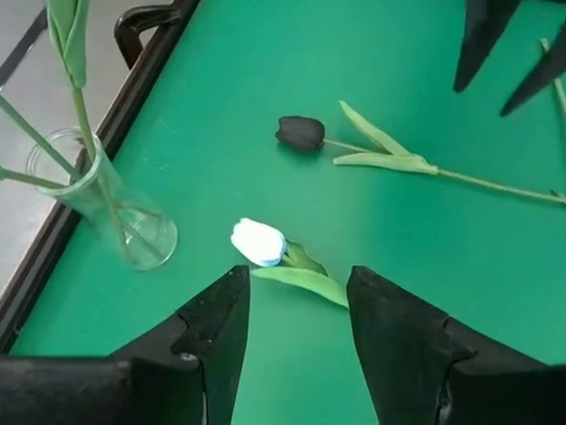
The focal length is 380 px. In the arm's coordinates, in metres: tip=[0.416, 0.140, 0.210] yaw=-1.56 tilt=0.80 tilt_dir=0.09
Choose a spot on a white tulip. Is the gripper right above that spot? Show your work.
White tulip: pixel (258, 241)
Where the gripper would land: (303, 359)
Error right in the picture ≈ -0.034 m
Error up in the picture ≈ 0.093 m
Picture right, in the arm's axes = (cos(yaw), sin(yaw)) = (cos(-1.56), sin(-1.56)) = (0.011, -1.000)
Picture up, in the arm's axes = (-sin(yaw), cos(yaw)) = (1.000, 0.011)
Move = error right · picture right + error up · picture up = -0.034 · (0.011, -1.000) + 0.093 · (1.000, 0.011) = (0.093, 0.035) m
Target = tip + move = (0.416, 0.140) + (0.093, 0.035) = (0.509, 0.175) m
Distance to move = √(0.093² + 0.035²) = 0.099 m
Lined up (within 0.02 m)? 0.099 ≥ 0.02, so no
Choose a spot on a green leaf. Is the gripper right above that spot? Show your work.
Green leaf: pixel (379, 137)
Where the gripper would land: (303, 359)
Error right in the picture ≈ 0.082 m
Error up in the picture ≈ 0.201 m
Picture right, in the arm's axes = (cos(yaw), sin(yaw)) = (cos(-1.56), sin(-1.56)) = (0.011, -1.000)
Picture up, in the arm's axes = (-sin(yaw), cos(yaw)) = (1.000, 0.011)
Move = error right · picture right + error up · picture up = 0.082 · (0.011, -1.000) + 0.201 · (1.000, 0.011) = (0.202, -0.080) m
Target = tip + move = (0.416, 0.140) + (0.202, -0.080) = (0.618, 0.060) m
Distance to move = √(0.202² + (-0.080)²) = 0.217 m
Lined up (within 0.02 m)? 0.217 ≥ 0.02, so no
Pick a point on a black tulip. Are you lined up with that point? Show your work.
Black tulip: pixel (301, 133)
Where the gripper would land: (303, 359)
Error right in the picture ≈ 0.006 m
Error up in the picture ≈ 0.205 m
Picture right, in the arm's axes = (cos(yaw), sin(yaw)) = (cos(-1.56), sin(-1.56)) = (0.011, -1.000)
Picture up, in the arm's axes = (-sin(yaw), cos(yaw)) = (1.000, 0.011)
Move = error right · picture right + error up · picture up = 0.006 · (0.011, -1.000) + 0.205 · (1.000, 0.011) = (0.205, -0.004) m
Target = tip + move = (0.416, 0.140) + (0.205, -0.004) = (0.621, 0.136) m
Distance to move = √(0.205² + (-0.004)²) = 0.205 m
Lined up (within 0.02 m)? 0.205 ≥ 0.02, so no
